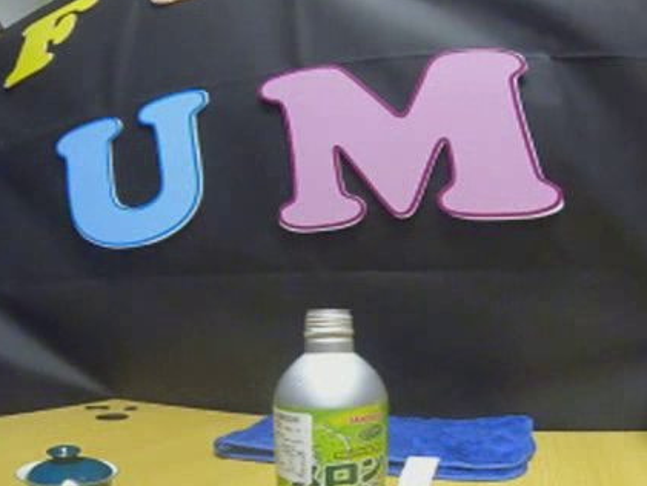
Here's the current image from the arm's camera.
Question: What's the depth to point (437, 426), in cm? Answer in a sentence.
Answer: In camera coordinates, point (437, 426) has a depth of 49.6 centimetres.

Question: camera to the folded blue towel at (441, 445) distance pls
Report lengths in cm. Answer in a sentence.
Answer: From the lens, the folded blue towel at (441, 445) is about 41.6 centimetres away.

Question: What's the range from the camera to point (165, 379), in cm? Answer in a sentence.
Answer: From where the picture was taken, point (165, 379) is about 68.2 centimetres away.

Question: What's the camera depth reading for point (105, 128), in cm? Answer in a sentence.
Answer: The distance between the camera and point (105, 128) comes out to 69.9 centimetres.

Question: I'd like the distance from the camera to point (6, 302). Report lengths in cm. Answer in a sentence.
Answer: From the lens, point (6, 302) is about 73.3 centimetres away.

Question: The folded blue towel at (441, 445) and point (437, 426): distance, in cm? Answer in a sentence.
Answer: From the folded blue towel at (441, 445) to point (437, 426) it is 8.2 centimetres.

